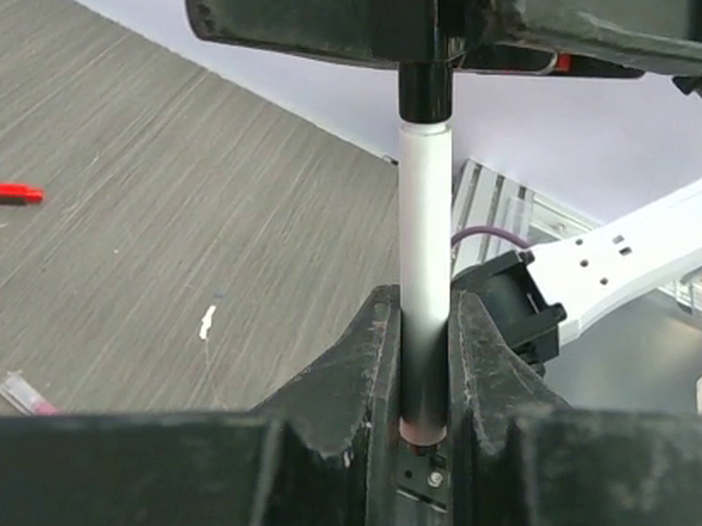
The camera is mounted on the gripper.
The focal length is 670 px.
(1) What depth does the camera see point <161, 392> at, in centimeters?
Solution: 49.0cm
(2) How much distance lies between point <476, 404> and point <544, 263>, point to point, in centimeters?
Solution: 39.2cm
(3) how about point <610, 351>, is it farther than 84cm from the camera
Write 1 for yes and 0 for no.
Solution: 0
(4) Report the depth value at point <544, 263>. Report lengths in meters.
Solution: 0.457m
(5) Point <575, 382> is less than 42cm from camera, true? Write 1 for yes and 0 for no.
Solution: 0
